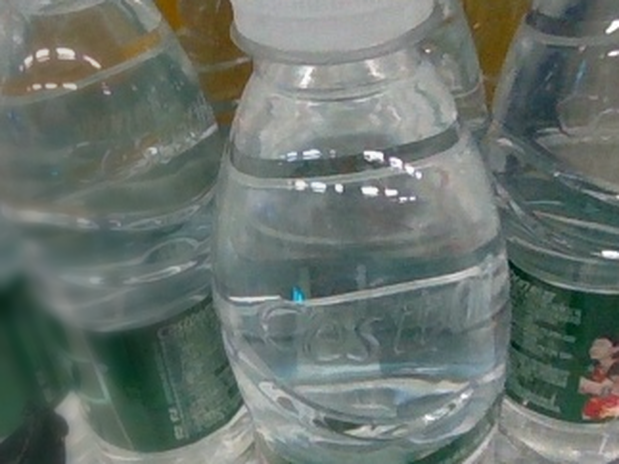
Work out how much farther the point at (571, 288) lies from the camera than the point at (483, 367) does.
6.2 cm

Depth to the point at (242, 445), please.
25.8 cm

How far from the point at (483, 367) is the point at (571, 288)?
7.3 cm

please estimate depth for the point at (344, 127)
12.5 cm

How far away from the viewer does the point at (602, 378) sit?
22.0 cm

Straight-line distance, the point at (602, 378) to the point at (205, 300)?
11.6 cm

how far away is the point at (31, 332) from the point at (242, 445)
7.9 cm

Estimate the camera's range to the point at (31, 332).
23.9 cm

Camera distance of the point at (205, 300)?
21.4 cm

